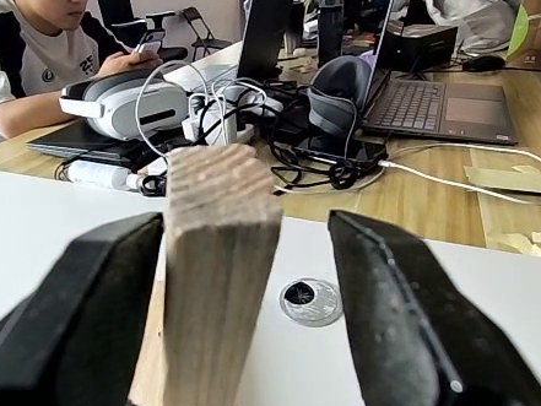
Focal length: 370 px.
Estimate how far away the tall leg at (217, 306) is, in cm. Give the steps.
Physical size ≈ 2.5 cm
Opposite edges: (165, 305), (261, 308)
Size in the image = √((261 − 165)² + (308 − 305)²) = 96 px
Depth = focal length × physical size / size in the image = 370 × 2.5 / 96 = 9.6 cm
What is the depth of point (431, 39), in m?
1.024
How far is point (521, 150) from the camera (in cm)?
57.0
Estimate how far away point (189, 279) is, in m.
0.087
